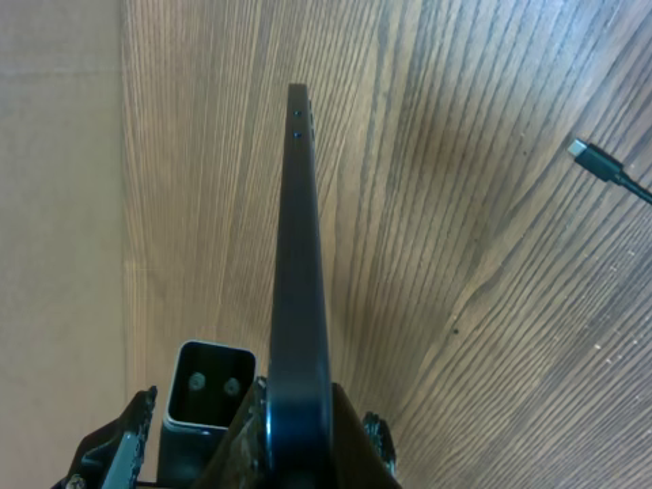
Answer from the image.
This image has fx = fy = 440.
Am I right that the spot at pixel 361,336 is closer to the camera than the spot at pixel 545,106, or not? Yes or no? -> no
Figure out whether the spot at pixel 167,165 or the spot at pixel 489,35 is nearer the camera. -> spot at pixel 489,35
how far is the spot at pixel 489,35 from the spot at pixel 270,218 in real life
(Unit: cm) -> 21.6
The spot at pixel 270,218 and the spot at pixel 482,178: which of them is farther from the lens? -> spot at pixel 270,218
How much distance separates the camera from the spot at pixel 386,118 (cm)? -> 29.4
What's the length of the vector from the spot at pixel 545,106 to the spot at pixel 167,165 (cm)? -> 33.4
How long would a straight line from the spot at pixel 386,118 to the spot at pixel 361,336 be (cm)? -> 18.1
